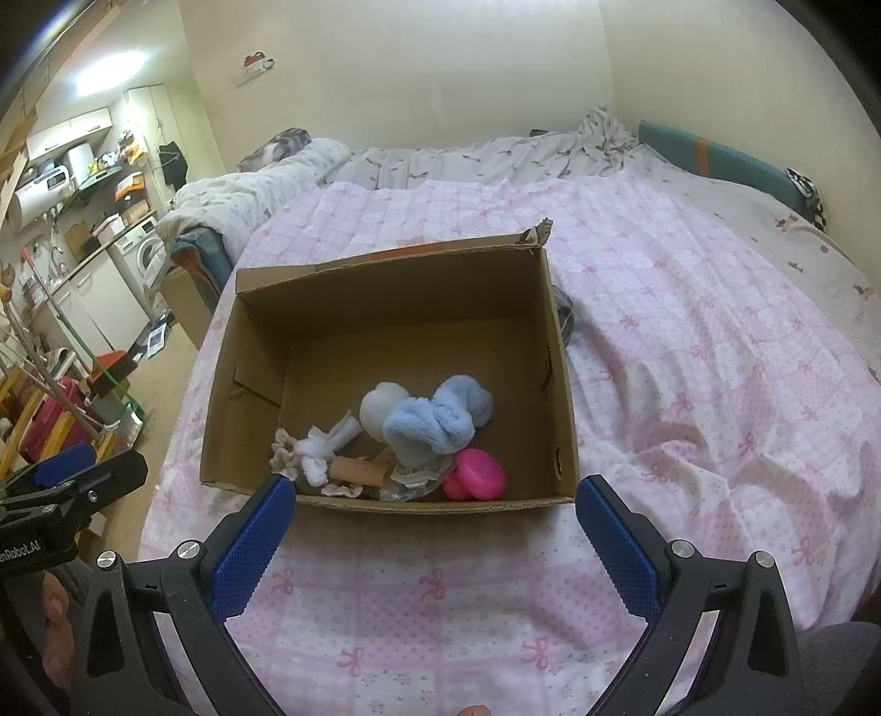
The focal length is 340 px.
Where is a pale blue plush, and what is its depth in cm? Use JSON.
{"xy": [423, 428], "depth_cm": 22.9}
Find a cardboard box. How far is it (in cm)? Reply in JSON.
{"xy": [414, 316], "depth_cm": 33.0}
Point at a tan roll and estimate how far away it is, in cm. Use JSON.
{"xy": [344, 468], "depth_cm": 27.2}
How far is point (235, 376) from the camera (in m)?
0.276
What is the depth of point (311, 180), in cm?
86.1
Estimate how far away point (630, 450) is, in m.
0.276
